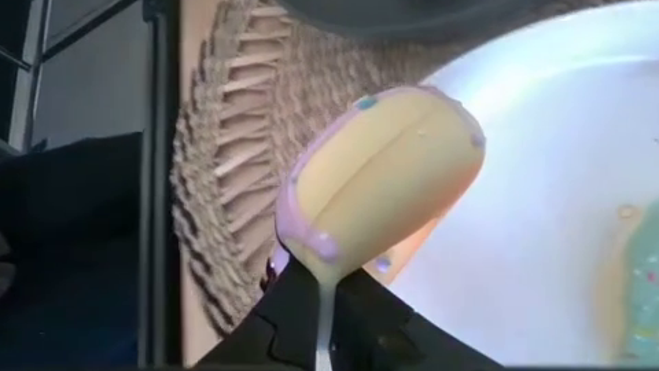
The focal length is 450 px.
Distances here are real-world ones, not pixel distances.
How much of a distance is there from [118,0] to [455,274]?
89.16 inches

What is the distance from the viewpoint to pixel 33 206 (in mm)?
632

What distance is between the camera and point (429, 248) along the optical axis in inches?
6.63

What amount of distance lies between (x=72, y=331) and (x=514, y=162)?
59.0 centimetres

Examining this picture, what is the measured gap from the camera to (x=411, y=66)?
209 mm

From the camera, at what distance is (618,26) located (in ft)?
0.505

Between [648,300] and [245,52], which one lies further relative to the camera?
[245,52]

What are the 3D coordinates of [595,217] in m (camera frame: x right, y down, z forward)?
(0.085, 0.011, 0.152)

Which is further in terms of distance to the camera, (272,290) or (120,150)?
(120,150)

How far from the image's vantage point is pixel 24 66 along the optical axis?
2095 mm

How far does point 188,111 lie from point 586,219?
0.695 ft

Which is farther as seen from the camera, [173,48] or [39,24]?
[39,24]

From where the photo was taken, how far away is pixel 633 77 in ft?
0.515

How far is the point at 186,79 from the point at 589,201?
0.237m

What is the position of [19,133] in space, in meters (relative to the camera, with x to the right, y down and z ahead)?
(-1.431, -0.240, 1.915)

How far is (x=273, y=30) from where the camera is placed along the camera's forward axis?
0.261 m

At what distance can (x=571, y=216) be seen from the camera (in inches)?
6.11

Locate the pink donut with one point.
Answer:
[386,191]
